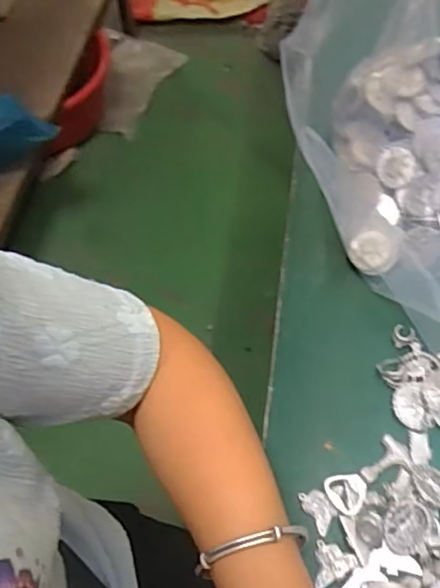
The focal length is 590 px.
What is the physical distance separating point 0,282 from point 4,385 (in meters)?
0.05

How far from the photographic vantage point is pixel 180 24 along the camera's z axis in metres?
1.82

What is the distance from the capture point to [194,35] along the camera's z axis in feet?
5.93

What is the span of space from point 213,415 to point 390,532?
0.14m

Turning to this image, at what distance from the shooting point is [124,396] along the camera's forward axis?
34.1 centimetres

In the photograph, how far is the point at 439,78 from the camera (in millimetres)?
506

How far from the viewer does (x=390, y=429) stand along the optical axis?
41.2 cm

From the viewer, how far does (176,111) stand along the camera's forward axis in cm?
171.5

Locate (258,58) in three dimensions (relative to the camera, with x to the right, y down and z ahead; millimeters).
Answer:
(126, -624, 1731)

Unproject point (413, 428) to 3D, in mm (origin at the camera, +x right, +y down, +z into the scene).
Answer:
(144, 101, 411)

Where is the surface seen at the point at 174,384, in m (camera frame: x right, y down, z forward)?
(-0.024, 0.055, 0.354)

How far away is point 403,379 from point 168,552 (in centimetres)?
25.2

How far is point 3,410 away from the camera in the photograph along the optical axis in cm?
30.4

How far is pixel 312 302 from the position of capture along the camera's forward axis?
48.3cm

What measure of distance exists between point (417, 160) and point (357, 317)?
0.15 m

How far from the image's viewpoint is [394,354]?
1.478ft
